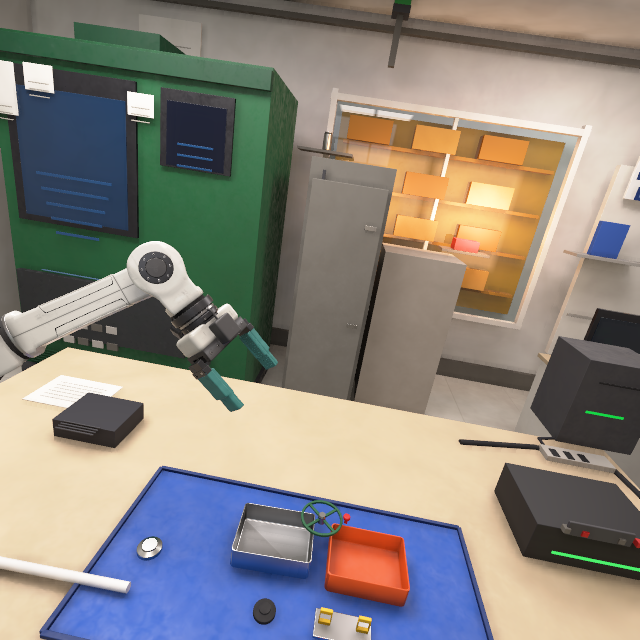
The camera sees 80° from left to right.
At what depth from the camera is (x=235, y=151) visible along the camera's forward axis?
2.245 m

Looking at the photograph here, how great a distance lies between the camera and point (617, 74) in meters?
3.028

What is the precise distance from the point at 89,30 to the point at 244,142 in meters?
1.223

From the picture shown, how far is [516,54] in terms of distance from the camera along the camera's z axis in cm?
305.6

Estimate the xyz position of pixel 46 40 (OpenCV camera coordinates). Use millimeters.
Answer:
(-1544, -1578, 2126)

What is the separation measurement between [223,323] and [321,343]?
7.418 ft

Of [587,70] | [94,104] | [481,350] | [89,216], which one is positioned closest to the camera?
[94,104]

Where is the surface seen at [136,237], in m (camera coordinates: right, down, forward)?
(-1.200, -0.539, 2.462)

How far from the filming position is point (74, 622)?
784mm

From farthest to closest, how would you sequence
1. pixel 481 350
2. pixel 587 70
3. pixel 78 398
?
pixel 481 350, pixel 587 70, pixel 78 398

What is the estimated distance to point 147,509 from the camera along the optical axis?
1061 millimetres

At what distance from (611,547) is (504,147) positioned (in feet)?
9.614

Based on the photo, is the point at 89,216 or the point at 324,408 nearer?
the point at 324,408

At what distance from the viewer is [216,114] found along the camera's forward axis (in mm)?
2168

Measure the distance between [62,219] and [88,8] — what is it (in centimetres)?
222.1

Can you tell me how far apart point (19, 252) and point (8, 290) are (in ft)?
4.418

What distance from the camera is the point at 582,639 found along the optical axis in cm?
92.3

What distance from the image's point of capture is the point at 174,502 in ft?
3.597

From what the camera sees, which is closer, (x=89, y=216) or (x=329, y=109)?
(x=89, y=216)

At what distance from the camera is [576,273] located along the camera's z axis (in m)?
3.384

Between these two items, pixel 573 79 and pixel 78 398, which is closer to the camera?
pixel 78 398

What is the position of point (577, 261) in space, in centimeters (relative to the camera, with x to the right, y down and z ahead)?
(240.5, -54.6, 351.8)

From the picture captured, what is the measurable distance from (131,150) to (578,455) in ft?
9.335
